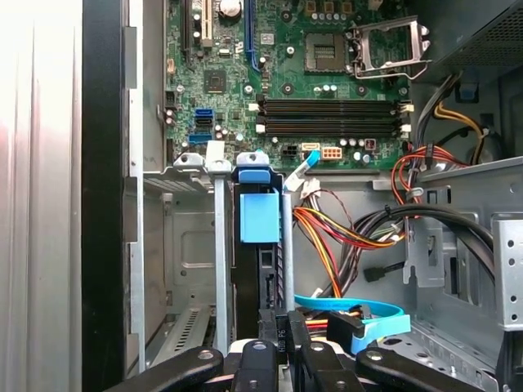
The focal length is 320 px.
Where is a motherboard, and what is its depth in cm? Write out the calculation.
Pixel: (260, 77)
Opposite edges: (166, 85), (408, 85)
Size in pixels = 408 - 166 = 242 px
Physical size ~ 24.5 cm
Depth = focal length * physical size / size in pixels = 320 * 24.5 / 242 = 32.4 cm
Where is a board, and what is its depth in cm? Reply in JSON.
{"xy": [207, 79], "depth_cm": 31.7}
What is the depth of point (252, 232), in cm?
17.3
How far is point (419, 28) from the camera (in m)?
0.308
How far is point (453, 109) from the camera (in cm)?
34.3
